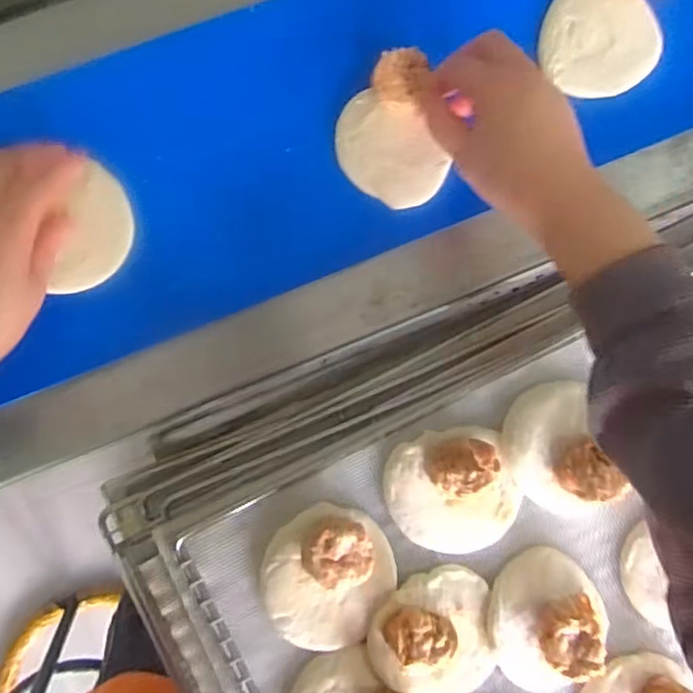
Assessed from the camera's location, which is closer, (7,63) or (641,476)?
(641,476)

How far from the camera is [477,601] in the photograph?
44.2cm

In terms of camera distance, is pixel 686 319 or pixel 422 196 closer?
pixel 686 319

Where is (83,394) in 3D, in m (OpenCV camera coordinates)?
(-0.188, 0.033, 0.451)

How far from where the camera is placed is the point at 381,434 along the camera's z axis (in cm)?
43.5

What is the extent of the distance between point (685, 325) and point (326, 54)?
0.957 ft

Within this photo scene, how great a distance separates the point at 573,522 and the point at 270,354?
23.5 cm

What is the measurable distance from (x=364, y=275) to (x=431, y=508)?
164 millimetres

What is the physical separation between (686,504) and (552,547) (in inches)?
5.85

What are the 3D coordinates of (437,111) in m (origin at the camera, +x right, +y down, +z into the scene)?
(0.057, -0.150, 0.402)

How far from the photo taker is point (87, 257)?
419mm

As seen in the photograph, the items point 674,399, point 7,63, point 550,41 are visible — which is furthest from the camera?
point 550,41

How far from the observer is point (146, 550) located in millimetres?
421

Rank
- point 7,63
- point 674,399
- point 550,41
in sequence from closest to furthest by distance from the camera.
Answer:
point 674,399, point 7,63, point 550,41

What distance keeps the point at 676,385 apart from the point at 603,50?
0.284 m

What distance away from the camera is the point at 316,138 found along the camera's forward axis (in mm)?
448

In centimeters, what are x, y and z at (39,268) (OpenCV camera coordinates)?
(-18.3, -4.7, 36.8)

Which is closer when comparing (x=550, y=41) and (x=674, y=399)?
(x=674, y=399)

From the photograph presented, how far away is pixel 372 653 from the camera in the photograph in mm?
428

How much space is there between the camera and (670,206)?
50.5 cm

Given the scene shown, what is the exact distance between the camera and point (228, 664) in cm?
42.3

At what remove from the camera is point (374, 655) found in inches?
16.85

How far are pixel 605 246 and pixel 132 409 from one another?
0.333m
